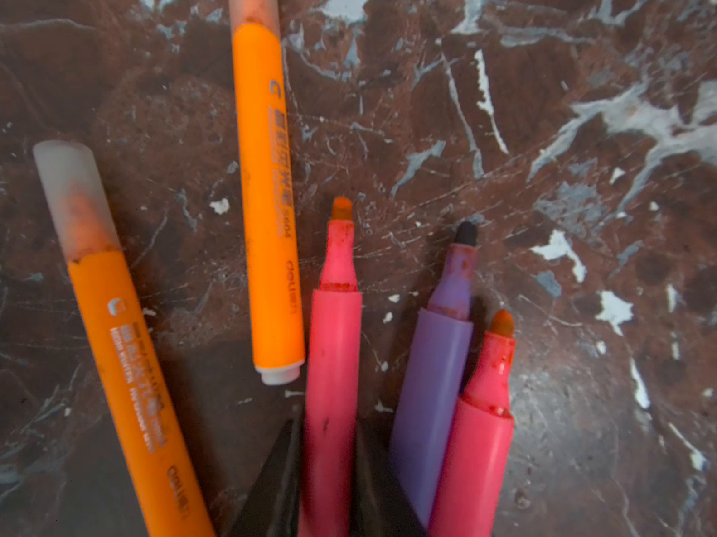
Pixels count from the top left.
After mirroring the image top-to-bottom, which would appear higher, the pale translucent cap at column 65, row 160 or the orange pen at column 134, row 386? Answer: the orange pen
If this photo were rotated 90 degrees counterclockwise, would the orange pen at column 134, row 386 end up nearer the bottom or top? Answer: bottom
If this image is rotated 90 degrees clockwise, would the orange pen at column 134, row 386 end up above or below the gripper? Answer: above
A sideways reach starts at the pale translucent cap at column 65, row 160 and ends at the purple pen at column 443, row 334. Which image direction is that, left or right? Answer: right
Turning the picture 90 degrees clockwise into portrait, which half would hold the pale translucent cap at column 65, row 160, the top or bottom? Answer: top
